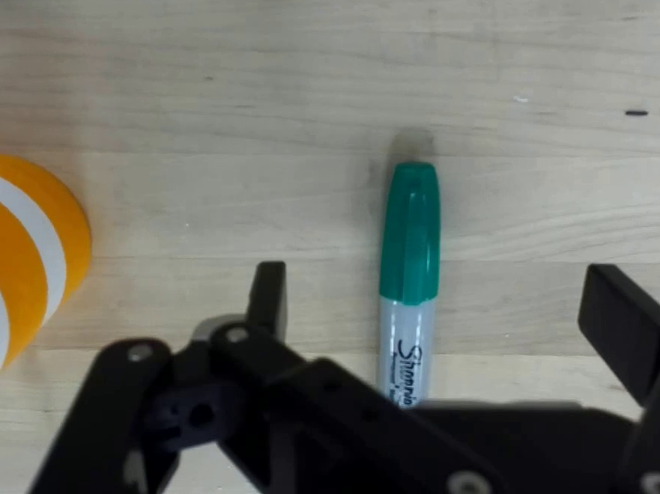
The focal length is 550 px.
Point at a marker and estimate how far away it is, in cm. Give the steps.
Location: (410, 229)
Edges: (380, 283), (438, 286)
Size in pixels = √((438 - 380)² + (286 - 283)²) = 58 px
Physical size ≈ 2.1 cm
Distance = focal length · physical size / size in pixels = 550 · 2.1 / 58 = 19.9 cm
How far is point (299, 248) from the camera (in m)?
0.216
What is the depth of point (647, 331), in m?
0.127
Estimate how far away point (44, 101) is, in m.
0.198
